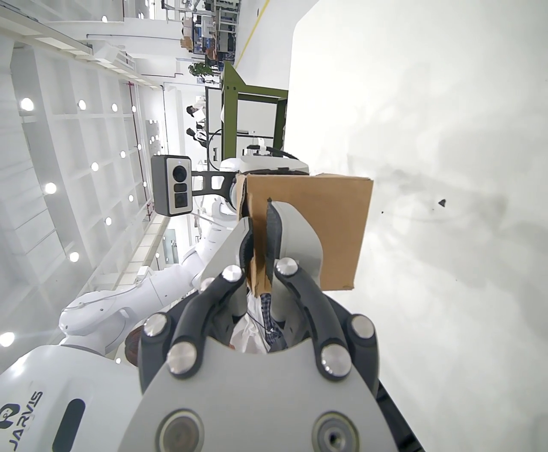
### In three-dimensional space, how far apart are the carton @ (x=338, y=231) and the spot at (x=328, y=204)? [centimetres]
2.2 cm.

### In this photo, does the spot at (x=51, y=189) lie less than 230 cm from the point the shot was taken from?
A) No B) Yes
A

### depth from camera for the spot at (x=408, y=197)
A) 23.8 cm B) 14.4 cm
A

### Does the carton @ (x=338, y=231) or the spot at (x=84, y=418) sit farther from the camera?
A) the carton @ (x=338, y=231) B) the spot at (x=84, y=418)
B

### Seen from the camera, which is farther off, the spot at (x=328, y=204) or the spot at (x=73, y=19)?
A) the spot at (x=73, y=19) B) the spot at (x=328, y=204)
A

